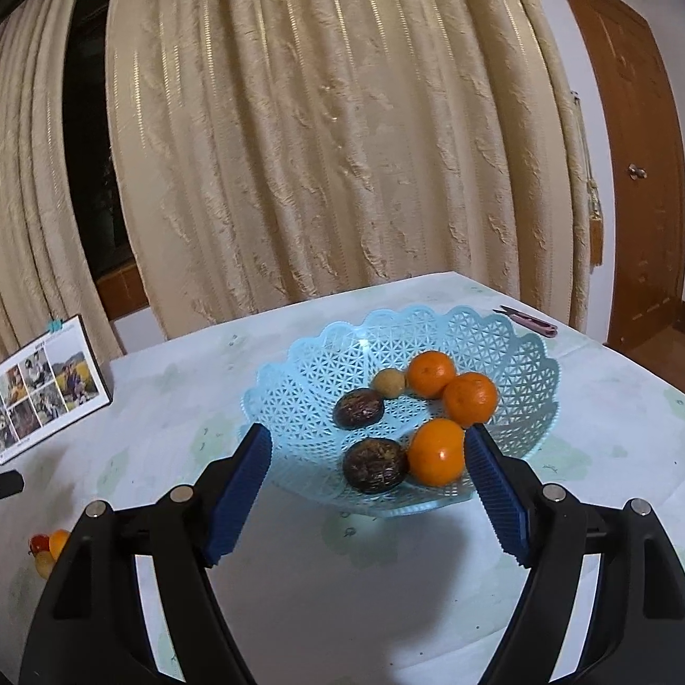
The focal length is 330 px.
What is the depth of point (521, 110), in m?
0.602
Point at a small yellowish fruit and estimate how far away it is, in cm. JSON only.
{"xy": [388, 381], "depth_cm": 26.2}
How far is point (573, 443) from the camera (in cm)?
18.2
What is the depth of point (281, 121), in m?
0.586
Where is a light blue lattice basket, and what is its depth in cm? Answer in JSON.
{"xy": [526, 363], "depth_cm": 21.3}
